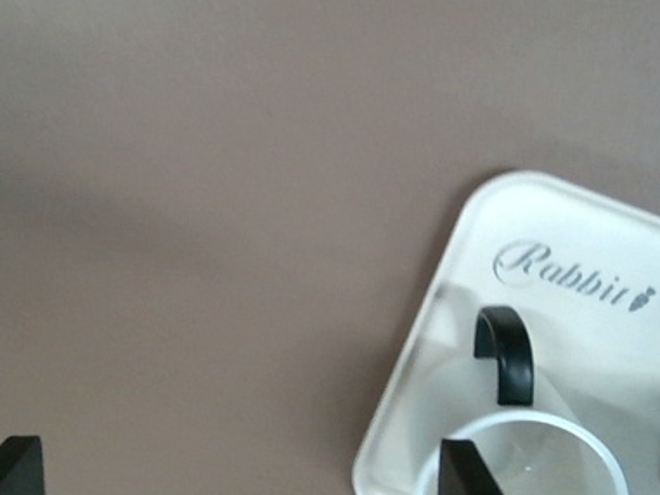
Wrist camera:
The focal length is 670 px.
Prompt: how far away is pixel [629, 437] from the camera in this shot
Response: 39.5 centimeters

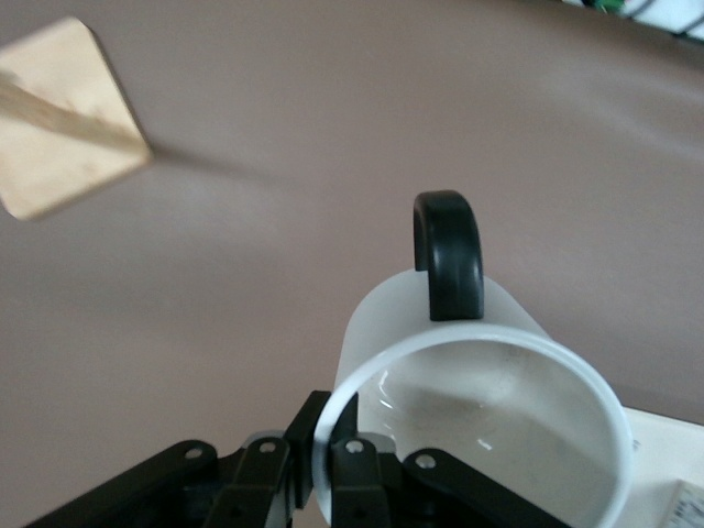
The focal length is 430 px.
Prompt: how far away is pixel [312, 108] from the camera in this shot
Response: 45.7 centimeters

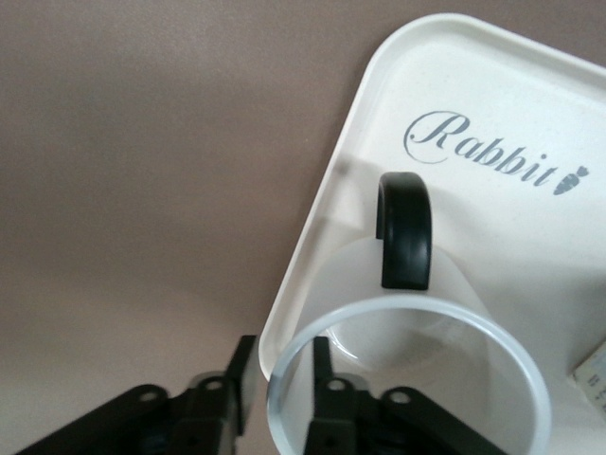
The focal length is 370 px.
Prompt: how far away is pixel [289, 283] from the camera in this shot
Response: 20.2 centimeters

